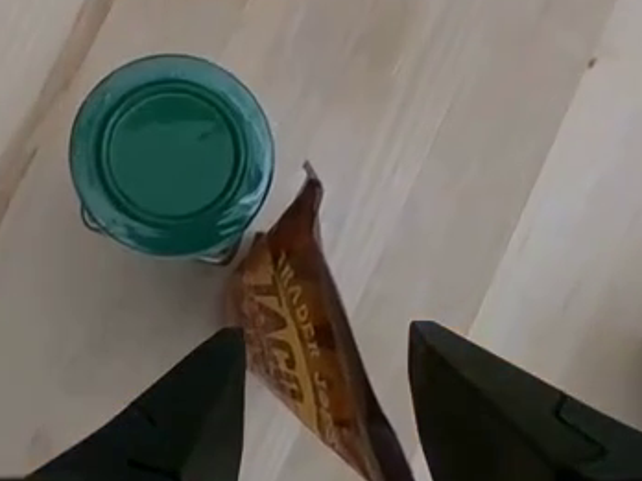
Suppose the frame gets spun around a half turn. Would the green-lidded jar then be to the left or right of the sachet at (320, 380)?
Right
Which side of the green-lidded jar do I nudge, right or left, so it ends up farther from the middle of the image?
Right
